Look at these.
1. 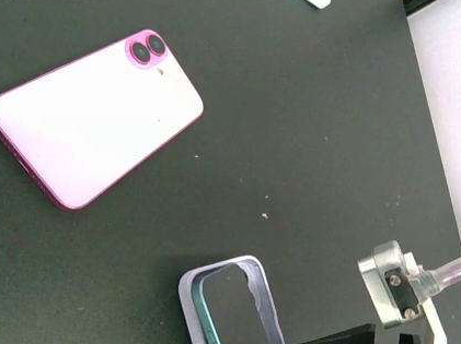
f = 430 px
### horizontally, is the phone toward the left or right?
left

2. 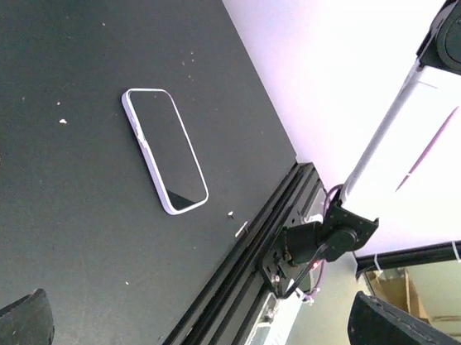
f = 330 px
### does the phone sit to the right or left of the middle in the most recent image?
left

